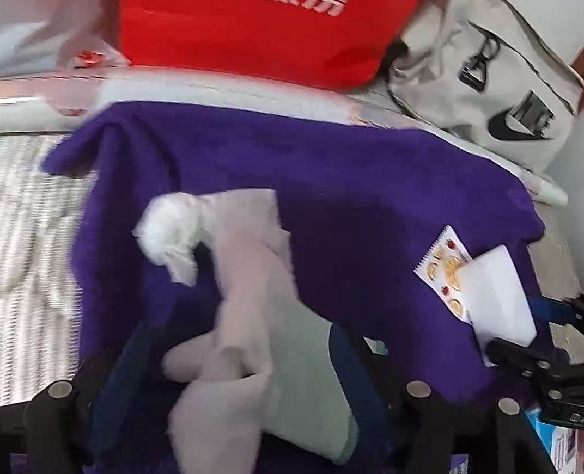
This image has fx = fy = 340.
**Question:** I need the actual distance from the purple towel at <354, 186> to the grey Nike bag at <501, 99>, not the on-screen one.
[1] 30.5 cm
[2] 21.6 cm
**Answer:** 2

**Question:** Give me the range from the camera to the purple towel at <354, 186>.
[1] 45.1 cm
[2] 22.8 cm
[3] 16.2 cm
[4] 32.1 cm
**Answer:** 2

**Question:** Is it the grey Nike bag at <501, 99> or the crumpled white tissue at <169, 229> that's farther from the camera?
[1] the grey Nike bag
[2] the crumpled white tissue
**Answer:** 1

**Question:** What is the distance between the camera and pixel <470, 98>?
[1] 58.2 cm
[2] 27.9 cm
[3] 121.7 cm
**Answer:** 2

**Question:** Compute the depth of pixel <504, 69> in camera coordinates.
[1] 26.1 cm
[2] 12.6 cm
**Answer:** 1

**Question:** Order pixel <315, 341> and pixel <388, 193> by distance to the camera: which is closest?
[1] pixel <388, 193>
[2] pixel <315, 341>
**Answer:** 2

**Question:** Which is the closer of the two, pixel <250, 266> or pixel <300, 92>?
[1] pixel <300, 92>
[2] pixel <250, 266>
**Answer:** 2

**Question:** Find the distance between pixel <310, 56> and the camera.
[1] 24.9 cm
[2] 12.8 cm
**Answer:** 1

